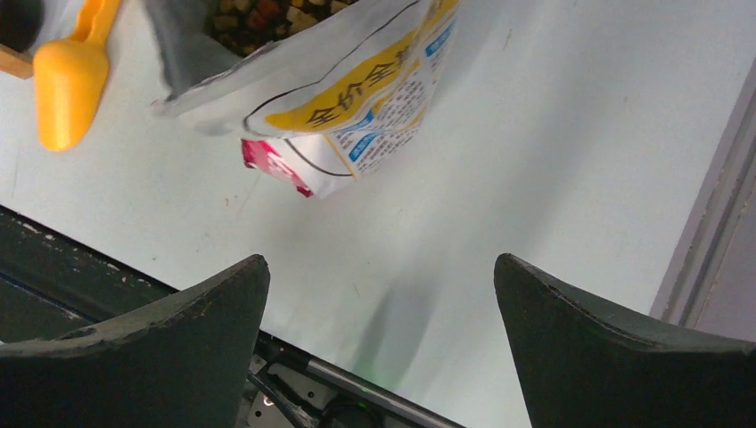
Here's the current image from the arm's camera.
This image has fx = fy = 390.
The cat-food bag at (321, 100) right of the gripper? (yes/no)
No
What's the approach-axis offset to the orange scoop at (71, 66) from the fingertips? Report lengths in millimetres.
Around 280 millimetres
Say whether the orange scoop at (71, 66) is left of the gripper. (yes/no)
Yes
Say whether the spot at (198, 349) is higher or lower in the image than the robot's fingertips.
Lower
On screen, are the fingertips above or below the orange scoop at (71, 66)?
Below
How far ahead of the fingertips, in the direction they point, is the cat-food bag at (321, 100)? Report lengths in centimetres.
Around 6.5 centimetres
